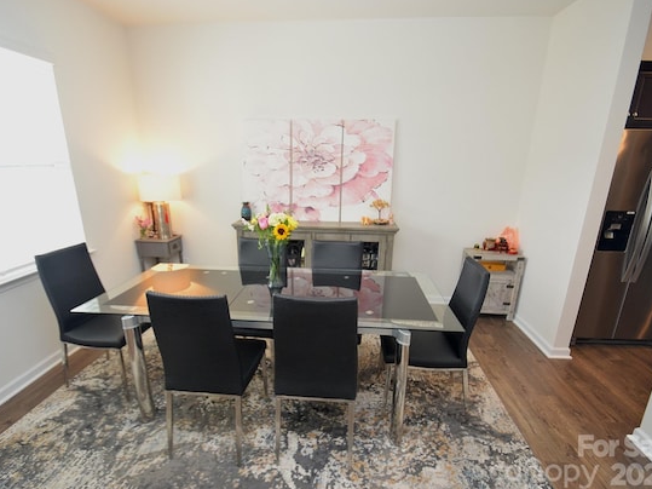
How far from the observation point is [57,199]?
2484mm

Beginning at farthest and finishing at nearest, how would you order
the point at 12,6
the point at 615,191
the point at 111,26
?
the point at 111,26 → the point at 615,191 → the point at 12,6

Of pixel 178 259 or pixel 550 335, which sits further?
pixel 178 259

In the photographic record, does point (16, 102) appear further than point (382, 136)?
No

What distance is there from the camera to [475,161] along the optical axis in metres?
3.26

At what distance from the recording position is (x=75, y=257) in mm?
2162

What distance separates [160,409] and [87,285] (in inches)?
40.3

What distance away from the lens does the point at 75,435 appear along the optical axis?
175cm

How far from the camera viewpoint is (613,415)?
2.06 meters

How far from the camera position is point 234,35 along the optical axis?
3.09m

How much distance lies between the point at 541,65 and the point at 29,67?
421cm

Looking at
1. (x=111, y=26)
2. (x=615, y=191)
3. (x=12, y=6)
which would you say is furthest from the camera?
(x=111, y=26)

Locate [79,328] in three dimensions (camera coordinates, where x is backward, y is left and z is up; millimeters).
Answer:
(-2007, 1606, -547)

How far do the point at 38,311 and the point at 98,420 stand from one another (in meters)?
0.99

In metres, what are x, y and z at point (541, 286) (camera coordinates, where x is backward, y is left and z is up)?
(-2.87, -1.90, -0.37)

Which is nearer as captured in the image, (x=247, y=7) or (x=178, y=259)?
(x=247, y=7)

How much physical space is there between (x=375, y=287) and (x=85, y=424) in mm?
1957

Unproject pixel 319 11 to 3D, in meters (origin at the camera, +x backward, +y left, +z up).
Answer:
(-2.84, 0.06, 2.07)

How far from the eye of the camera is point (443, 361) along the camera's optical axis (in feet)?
5.96

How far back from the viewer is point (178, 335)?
4.81 ft

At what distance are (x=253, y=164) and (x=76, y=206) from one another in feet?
5.28

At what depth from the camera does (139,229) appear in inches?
133

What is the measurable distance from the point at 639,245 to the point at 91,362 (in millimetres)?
4338
